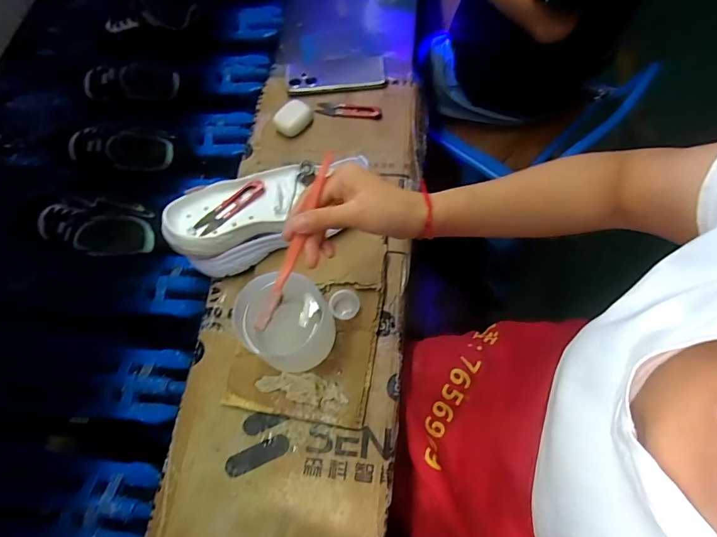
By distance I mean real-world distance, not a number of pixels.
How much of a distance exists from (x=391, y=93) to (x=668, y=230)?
451 millimetres

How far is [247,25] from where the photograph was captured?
0.856 meters

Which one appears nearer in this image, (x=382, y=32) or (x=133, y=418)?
(x=133, y=418)

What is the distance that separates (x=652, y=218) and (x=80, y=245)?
0.663 metres

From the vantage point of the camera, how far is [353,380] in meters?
0.463

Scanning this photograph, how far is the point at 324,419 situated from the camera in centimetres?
44.7

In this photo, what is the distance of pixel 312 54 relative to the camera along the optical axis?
2.382 feet

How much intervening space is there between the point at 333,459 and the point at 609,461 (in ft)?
0.943

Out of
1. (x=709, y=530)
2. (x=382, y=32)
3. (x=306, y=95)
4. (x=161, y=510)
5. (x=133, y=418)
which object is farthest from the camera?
(x=382, y=32)

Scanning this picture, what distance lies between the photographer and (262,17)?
858 millimetres

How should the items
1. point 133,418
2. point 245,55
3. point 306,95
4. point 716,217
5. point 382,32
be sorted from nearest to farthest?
point 716,217 → point 133,418 → point 306,95 → point 382,32 → point 245,55

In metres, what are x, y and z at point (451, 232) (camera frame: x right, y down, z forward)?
(0.091, -0.035, 0.401)

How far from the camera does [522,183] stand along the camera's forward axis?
38.4 cm

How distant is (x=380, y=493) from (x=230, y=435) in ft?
0.579

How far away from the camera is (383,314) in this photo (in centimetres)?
50.0

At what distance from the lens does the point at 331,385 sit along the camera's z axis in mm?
459

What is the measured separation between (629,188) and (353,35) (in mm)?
582

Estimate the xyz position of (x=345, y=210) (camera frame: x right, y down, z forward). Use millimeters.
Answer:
(-11, -49, 356)

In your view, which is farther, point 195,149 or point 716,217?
point 195,149

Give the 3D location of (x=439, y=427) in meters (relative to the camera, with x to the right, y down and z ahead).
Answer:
(0.101, 0.199, 0.500)

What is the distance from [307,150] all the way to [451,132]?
15.74 inches

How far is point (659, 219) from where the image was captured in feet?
1.166

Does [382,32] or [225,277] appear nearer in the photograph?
[225,277]
